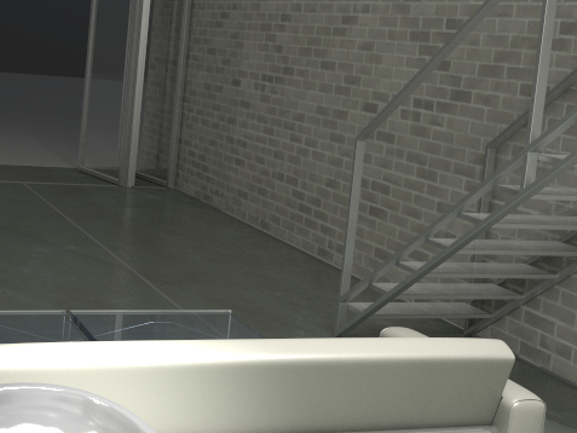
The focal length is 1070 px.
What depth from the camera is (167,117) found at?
437 inches

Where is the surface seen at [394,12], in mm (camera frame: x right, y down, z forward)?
(722, -1387, 7327)

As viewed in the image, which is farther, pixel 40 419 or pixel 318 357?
pixel 318 357

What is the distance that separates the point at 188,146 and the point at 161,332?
6.12 metres

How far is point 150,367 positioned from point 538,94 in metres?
2.32

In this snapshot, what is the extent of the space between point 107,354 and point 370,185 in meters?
4.77

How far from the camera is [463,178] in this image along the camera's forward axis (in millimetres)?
6604

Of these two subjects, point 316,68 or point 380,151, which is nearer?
point 380,151

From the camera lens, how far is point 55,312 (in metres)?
4.95

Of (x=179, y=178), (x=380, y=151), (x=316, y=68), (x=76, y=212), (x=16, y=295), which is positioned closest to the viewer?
(x=16, y=295)

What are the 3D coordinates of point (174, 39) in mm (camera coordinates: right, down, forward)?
(-1172, -1832, 10966)

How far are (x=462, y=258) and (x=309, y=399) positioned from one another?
3.46 metres

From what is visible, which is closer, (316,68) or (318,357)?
(318,357)

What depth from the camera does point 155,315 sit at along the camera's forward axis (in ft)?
16.8

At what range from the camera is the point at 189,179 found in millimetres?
10775

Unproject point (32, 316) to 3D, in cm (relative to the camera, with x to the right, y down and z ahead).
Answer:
(-117, 46, 484)

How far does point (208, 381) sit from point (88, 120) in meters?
8.71

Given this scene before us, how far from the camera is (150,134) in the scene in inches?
449

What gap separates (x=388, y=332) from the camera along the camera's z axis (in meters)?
4.26

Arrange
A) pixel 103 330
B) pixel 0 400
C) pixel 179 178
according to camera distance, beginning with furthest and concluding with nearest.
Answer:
pixel 179 178, pixel 103 330, pixel 0 400

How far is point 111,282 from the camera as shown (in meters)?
6.76

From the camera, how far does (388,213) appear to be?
7.36m

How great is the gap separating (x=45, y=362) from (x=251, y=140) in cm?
665
